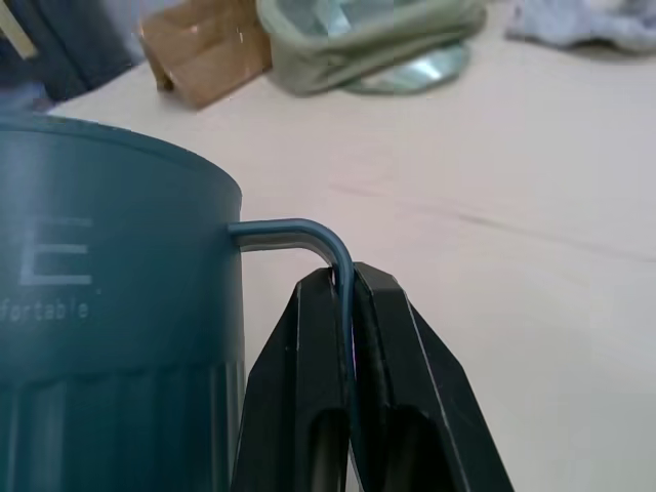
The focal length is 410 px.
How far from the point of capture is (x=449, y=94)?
1.237ft

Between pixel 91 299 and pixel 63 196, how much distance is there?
1.9cm

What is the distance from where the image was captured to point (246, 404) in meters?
0.06

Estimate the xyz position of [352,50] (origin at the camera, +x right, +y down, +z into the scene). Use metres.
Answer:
(0.034, -0.203, 0.424)

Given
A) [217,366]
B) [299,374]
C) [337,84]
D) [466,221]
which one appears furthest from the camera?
[337,84]

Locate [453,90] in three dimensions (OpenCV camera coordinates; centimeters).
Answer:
(12.7, -14.4, 38.0)

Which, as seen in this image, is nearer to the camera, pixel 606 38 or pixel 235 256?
pixel 235 256

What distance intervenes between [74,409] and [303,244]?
5.5 cm

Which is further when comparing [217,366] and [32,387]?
[217,366]

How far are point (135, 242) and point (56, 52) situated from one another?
1.02m

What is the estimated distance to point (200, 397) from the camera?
7.7cm

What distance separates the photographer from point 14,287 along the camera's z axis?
6.5 centimetres

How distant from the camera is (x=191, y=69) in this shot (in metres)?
0.50

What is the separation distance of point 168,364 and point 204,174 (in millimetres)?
41

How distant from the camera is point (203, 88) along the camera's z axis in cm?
51.0

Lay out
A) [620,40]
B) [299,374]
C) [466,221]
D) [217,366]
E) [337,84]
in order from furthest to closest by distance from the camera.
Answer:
[337,84], [620,40], [466,221], [217,366], [299,374]

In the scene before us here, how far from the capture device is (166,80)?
1.731 feet

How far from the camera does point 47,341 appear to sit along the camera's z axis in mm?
64

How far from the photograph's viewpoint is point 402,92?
1.347 feet

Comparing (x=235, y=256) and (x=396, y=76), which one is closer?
(x=235, y=256)

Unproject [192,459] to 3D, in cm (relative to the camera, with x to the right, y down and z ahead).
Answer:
(-2.4, 4.0, 7.4)
